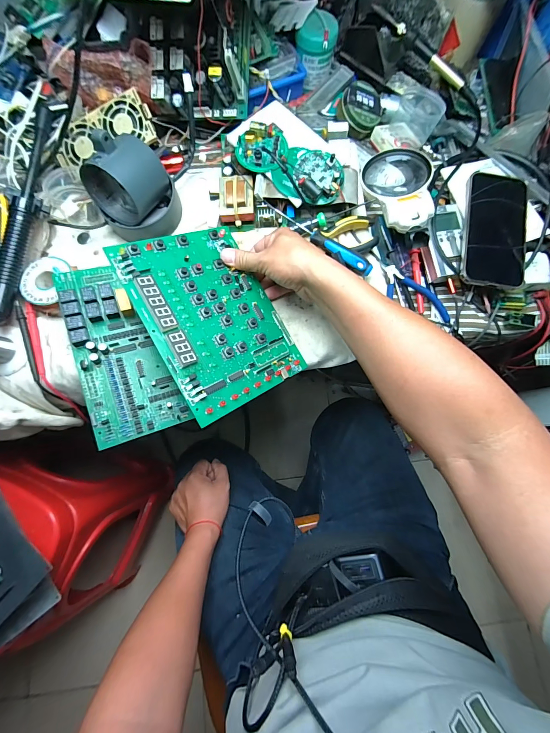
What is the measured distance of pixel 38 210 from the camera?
402mm

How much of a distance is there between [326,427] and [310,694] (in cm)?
42.2

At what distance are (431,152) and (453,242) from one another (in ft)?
0.577

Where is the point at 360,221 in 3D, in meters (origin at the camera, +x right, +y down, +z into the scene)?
(0.117, -0.198, 0.418)

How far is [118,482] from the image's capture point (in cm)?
72.6

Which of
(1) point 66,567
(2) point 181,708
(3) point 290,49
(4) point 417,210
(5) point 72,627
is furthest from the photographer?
(5) point 72,627

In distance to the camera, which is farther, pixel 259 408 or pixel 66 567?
pixel 259 408

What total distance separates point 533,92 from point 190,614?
786 millimetres

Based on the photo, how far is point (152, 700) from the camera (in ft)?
0.915

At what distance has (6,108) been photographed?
413 mm

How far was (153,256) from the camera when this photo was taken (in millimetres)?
346

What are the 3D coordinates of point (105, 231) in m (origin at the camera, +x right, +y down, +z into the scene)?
(-0.245, -0.196, 0.443)

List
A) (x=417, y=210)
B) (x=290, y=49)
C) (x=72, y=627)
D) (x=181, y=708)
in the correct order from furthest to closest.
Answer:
(x=72, y=627) → (x=290, y=49) → (x=417, y=210) → (x=181, y=708)

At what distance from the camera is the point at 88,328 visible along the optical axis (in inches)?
14.76

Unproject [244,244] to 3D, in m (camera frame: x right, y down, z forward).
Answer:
(-0.044, -0.177, 0.443)

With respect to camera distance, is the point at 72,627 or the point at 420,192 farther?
the point at 72,627

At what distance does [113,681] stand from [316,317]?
1.425 ft

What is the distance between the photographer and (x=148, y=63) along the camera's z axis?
396mm

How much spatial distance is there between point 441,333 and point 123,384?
0.351 meters

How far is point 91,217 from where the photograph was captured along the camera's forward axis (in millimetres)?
442

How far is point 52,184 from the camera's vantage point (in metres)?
0.432

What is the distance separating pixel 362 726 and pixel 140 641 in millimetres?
218

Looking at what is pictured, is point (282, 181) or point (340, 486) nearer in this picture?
point (282, 181)
